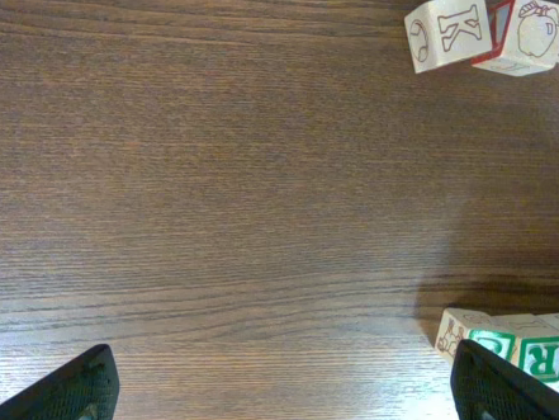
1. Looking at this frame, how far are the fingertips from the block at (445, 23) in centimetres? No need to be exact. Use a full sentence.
The Euclidean distance from the gripper fingertips to the block at (445, 23) is 18 cm.
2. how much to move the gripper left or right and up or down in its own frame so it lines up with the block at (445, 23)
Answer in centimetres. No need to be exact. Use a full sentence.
The in-plane displacement from the gripper axis to the block at (445, 23) amounts to 8 cm to the right and 7 cm up.
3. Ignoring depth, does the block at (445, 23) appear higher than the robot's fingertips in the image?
Yes.
